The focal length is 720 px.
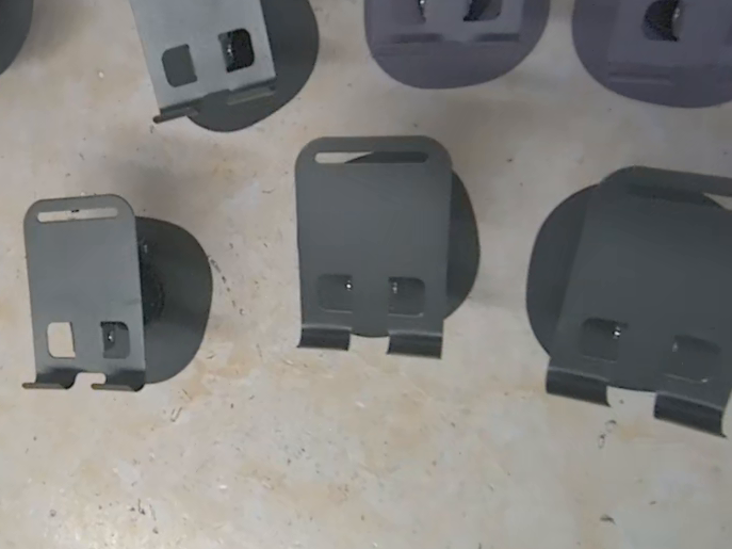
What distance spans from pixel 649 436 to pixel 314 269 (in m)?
0.153

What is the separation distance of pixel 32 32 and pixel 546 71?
0.278 meters

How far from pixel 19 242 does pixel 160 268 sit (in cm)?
9.7

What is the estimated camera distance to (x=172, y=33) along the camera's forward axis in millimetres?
314

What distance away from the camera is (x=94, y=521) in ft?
1.184

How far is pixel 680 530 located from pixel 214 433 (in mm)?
202

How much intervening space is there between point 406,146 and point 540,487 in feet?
0.508

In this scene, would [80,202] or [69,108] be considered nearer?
[80,202]

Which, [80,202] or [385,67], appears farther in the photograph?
[385,67]

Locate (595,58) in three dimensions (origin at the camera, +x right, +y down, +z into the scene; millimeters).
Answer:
(95, -88, 348)

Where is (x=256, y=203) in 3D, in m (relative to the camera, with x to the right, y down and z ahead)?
(-0.058, -0.033, 0.363)

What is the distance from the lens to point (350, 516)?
34.5 cm

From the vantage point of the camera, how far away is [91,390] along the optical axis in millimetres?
367

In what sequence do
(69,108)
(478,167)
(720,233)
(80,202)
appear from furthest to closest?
1. (69,108)
2. (478,167)
3. (80,202)
4. (720,233)

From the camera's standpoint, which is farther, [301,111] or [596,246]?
[301,111]

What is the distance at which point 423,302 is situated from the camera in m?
0.300

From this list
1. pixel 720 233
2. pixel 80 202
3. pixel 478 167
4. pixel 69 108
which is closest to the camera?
pixel 720 233

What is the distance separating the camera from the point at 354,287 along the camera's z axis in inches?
11.83

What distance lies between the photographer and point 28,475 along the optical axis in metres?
0.368

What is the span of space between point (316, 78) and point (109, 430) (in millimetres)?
203

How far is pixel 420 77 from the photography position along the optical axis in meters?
0.357

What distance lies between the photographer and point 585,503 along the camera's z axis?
0.334 meters

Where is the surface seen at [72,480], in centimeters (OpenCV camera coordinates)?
(-15.9, 10.5, 36.4)
